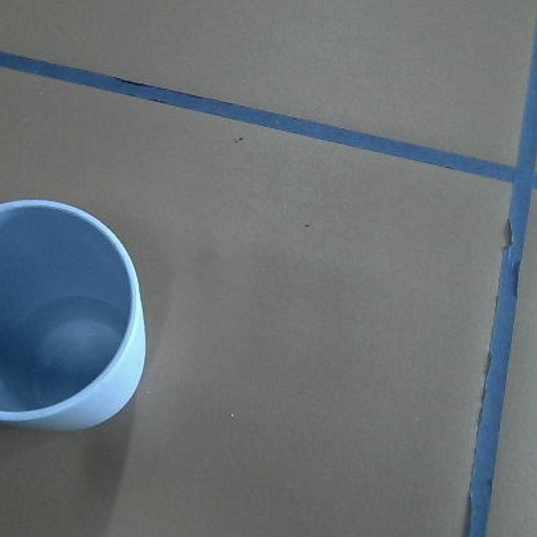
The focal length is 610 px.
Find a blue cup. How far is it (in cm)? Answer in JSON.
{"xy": [28, 323], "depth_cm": 30.0}
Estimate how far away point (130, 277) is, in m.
0.212
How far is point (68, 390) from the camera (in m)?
0.297
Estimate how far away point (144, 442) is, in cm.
29.8
